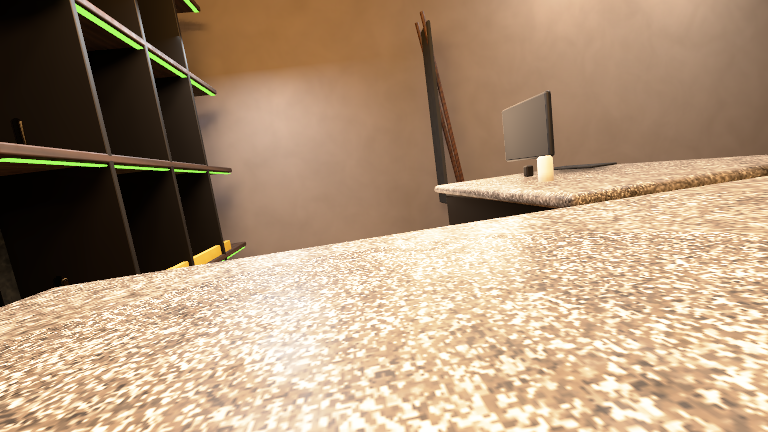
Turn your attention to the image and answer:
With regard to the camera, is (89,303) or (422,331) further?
(89,303)

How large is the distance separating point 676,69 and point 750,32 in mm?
897

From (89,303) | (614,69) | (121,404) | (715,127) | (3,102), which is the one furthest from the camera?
(715,127)

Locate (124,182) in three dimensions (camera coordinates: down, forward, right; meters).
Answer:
(-0.172, 1.612, -1.333)

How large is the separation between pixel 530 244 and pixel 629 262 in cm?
11.1

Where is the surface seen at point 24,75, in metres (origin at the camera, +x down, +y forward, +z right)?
(-0.511, 1.142, -1.308)

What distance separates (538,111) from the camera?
1482mm

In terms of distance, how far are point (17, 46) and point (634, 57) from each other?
4.359 m

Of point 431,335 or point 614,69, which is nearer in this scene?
point 431,335

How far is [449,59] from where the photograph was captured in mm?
2877

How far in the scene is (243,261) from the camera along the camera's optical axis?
52.0cm

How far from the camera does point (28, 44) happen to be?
113.3 cm

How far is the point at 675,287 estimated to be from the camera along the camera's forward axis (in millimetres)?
227

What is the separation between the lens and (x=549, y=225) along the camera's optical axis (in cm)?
47.7

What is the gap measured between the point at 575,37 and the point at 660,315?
369.8cm

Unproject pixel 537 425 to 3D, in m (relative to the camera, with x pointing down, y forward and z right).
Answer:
(0.085, 0.127, 0.062)

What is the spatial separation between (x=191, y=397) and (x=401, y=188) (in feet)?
9.241

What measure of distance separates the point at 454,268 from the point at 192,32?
3231 mm

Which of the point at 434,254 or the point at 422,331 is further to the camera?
the point at 434,254

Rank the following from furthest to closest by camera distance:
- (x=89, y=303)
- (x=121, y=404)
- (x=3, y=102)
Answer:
(x=3, y=102)
(x=89, y=303)
(x=121, y=404)

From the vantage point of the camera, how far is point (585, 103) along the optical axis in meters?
3.076

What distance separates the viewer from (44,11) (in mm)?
1127

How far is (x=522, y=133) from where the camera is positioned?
1.639 m
